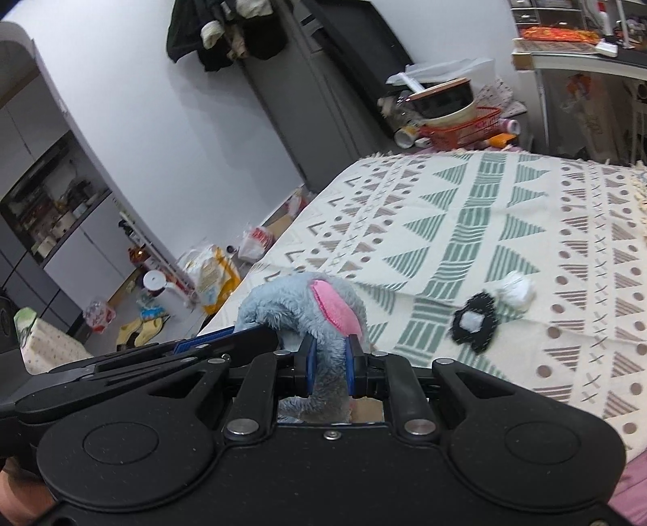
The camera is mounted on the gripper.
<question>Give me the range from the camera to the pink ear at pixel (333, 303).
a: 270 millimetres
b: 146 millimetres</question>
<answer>b</answer>
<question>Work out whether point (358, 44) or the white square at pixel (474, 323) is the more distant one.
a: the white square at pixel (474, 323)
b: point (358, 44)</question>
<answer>b</answer>
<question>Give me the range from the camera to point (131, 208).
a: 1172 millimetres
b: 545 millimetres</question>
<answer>a</answer>
